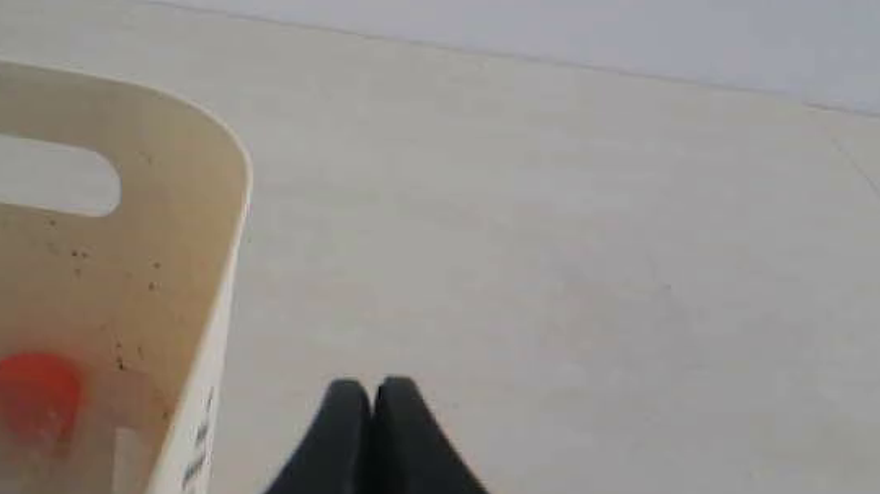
Q: how far r the fingers from the orange cap seen at (36,385)
Report lengths in mm.
A: 224 millimetres.
